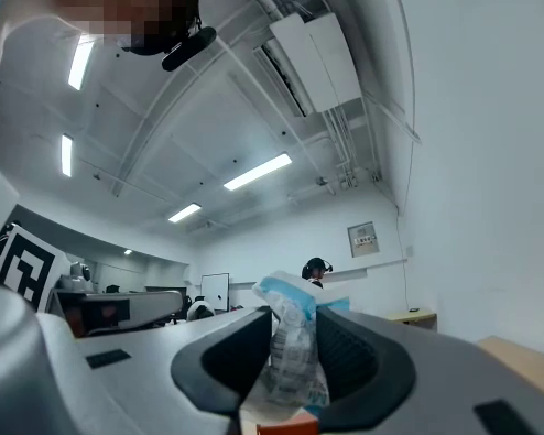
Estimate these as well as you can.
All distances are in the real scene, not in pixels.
Measure pixel (392, 220) to pixel (220, 124), straight line. Roughly is fine.
Around 3.2 m, point to point.
Has pixel (324, 112) got more than 3 m of space between it and the camera?
no
Please tell me the depth of pixel (185, 259) as seen from the camera. Roughly is fine.
Its depth is about 5.2 m.
What distance separates pixel (356, 252) from the camera? Roughly is fine.
Roughly 2.6 m from the viewpoint.
For this photo, is pixel (204, 276) or pixel (392, 220) closer to the camera?
Pretty sure it's pixel (392, 220).
whether pixel (219, 173) is farther from the viewer than pixel (220, 124)
yes
Compute the norm of the vector from pixel (219, 173) to pixel (356, 252). Roughly is fine.
About 3.0 m, straight-line.
